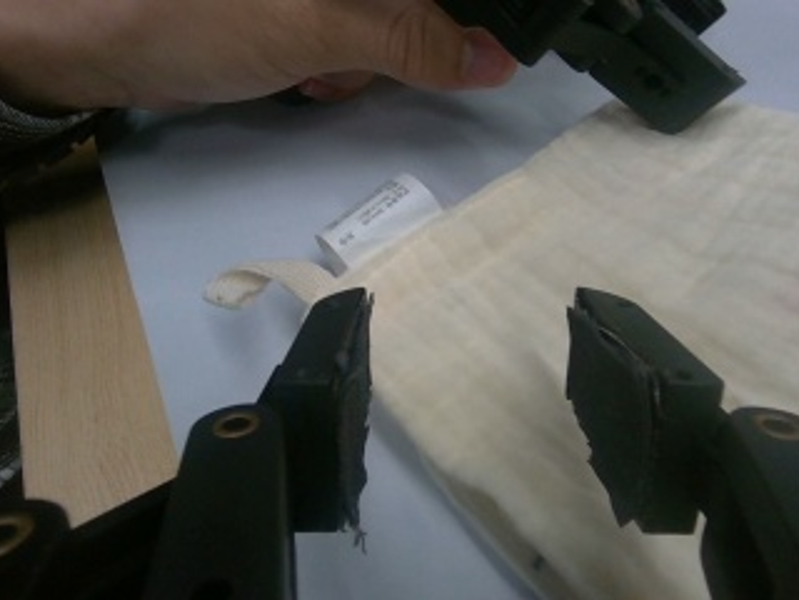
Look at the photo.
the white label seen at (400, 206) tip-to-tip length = 1.4 in
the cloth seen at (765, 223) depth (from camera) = 5.7 in
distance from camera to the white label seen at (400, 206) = 6.3 in
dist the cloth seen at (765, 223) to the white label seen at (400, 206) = 3.9 in
